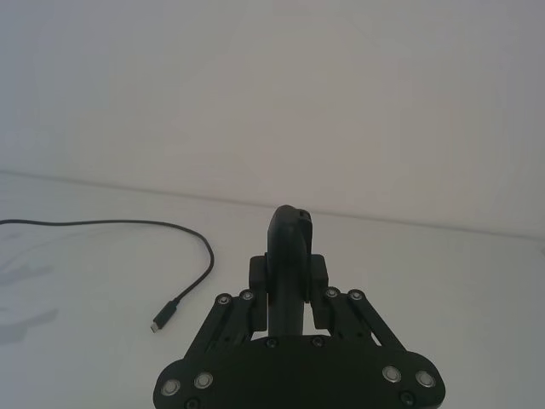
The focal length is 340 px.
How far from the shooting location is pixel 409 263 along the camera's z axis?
0.44 metres

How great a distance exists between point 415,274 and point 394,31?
320 millimetres

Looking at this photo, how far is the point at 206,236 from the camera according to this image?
1.582ft

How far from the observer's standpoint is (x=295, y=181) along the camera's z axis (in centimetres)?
56.9

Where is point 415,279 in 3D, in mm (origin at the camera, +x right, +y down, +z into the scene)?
(176, 93, 412)

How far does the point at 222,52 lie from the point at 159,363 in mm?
414

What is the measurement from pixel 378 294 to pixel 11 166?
721mm

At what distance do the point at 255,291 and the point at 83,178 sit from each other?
2.009 feet

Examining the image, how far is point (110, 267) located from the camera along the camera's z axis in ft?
1.35

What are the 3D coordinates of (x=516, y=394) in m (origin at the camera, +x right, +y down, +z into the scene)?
(0.206, 0.162, 0.282)

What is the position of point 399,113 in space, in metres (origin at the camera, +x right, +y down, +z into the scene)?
(0.184, -0.133, 0.488)

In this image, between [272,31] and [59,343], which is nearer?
[59,343]

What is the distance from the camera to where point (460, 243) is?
0.49m

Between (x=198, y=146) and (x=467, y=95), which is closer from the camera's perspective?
(x=467, y=95)

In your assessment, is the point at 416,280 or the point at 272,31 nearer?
the point at 416,280

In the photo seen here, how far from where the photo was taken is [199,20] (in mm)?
473

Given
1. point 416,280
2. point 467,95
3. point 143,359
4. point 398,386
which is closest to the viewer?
point 398,386

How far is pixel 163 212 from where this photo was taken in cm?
53.1

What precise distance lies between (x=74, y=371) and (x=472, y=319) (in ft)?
1.29

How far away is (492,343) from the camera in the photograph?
329 mm

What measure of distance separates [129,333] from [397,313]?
275mm

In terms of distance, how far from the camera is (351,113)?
0.50m

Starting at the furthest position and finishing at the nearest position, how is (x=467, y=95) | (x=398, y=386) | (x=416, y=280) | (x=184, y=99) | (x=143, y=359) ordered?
(x=184, y=99) > (x=467, y=95) > (x=416, y=280) > (x=143, y=359) > (x=398, y=386)
